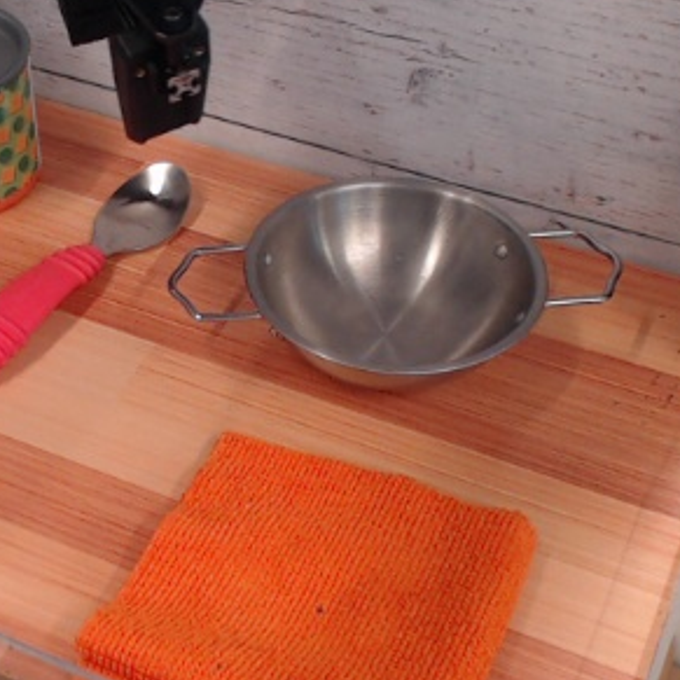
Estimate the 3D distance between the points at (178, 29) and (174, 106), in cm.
5.5
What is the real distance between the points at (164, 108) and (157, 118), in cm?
0.4
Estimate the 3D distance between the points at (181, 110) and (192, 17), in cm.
5.7
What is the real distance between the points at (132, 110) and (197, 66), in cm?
3.2
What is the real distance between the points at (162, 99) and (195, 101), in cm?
1.2
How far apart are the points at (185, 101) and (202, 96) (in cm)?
1.0
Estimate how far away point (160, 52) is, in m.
0.435
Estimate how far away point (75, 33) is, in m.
0.506
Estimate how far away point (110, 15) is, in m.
0.506
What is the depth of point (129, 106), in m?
0.456
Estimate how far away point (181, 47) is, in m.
0.425
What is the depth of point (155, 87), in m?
0.446
